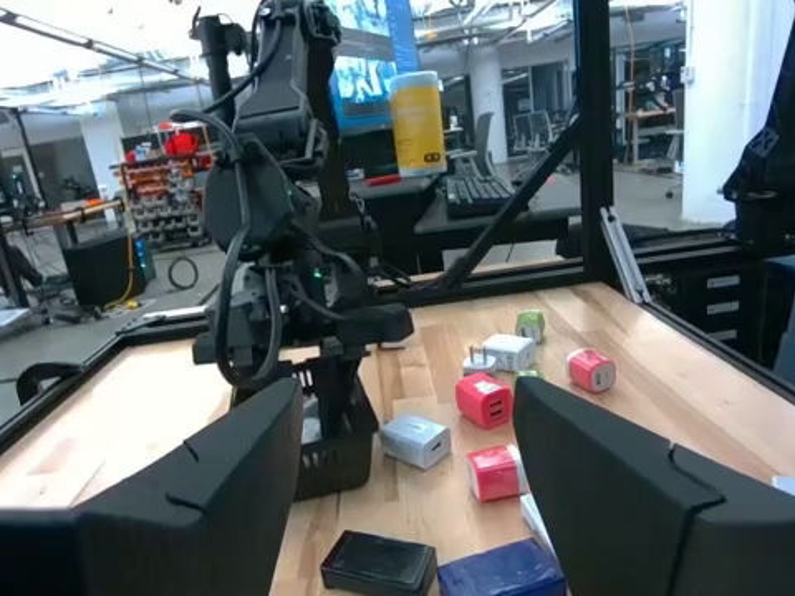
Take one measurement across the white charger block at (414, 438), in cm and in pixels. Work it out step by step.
Physical span ≈ 3.5 cm
Endpoints: (407, 462), (421, 420)
Span in pixels = √((421 - 407)² + (462 - 420)²) = 44 px
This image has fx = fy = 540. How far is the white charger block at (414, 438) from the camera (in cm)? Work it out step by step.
Distance = focal length · physical span / span in pixels = 540 · 3.5 / 44 = 43.0 cm
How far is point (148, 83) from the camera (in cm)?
441.3
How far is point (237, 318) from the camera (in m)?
0.357
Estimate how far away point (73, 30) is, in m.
4.128
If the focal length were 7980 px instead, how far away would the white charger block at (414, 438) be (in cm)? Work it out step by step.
Distance = focal length · physical span / span in pixels = 7980 · 3.5 / 44 = 634.8 cm
